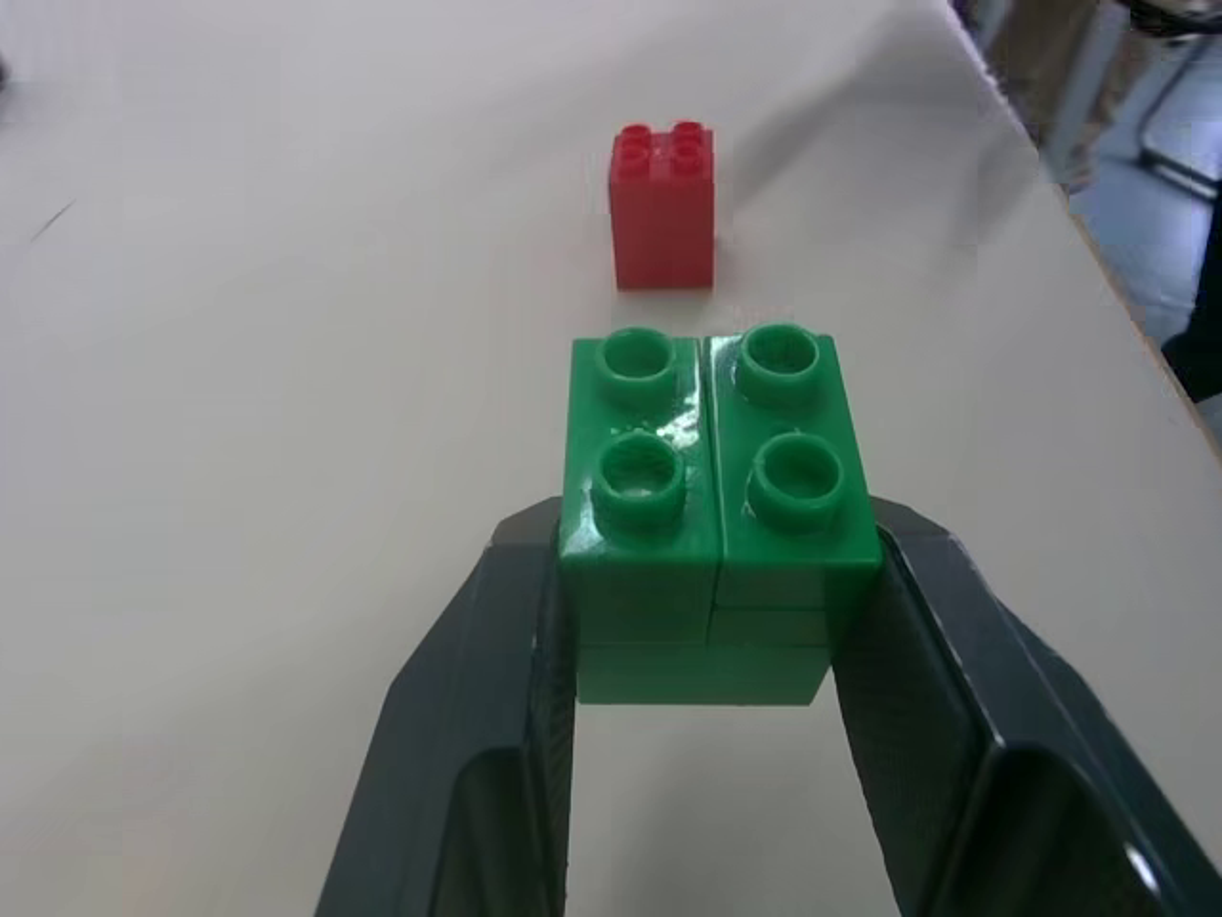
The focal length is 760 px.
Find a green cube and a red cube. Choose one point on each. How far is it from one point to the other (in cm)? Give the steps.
Green cube: at (638, 514), depth ≈ 7.6 cm
Red cube: at (659, 182), depth ≈ 22.5 cm
Offset across the image ≈ 9.0 cm
Depth offset = 22.5 - 7.6 = 14.9 cm
Total distance = sqrt(offset across the image^2 + depth offset^2) = sqrt(9.0^2 + 14.9^2) = 17.4 cm
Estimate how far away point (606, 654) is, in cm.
9.0
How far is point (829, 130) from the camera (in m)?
0.304
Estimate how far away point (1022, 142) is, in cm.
28.6
